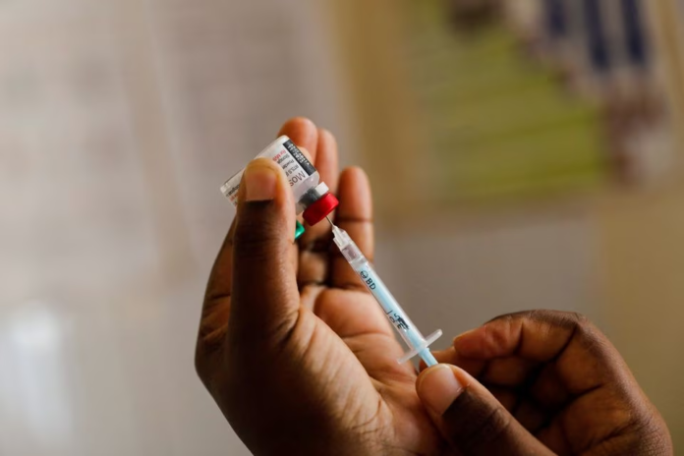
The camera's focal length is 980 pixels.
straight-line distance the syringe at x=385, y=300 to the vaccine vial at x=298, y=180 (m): 0.060
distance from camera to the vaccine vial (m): 0.352
